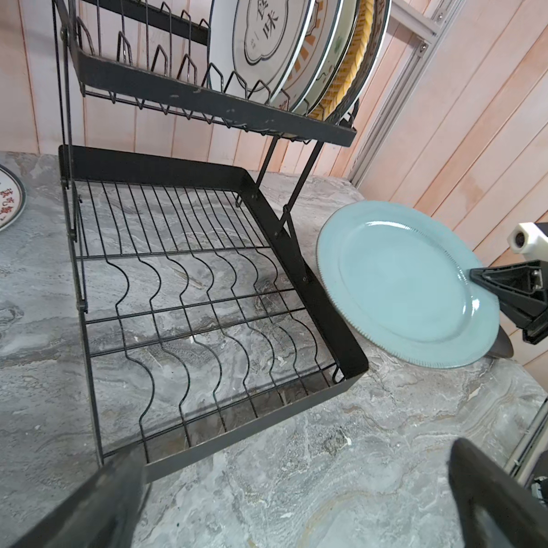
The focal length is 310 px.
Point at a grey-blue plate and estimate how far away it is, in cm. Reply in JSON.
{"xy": [394, 263], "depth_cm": 37.1}
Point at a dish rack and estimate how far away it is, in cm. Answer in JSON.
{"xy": [221, 345], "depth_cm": 39.1}
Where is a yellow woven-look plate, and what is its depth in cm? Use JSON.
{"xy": [349, 67], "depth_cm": 30.4}
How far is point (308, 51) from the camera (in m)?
0.301
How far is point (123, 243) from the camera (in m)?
0.430
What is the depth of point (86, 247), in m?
0.400
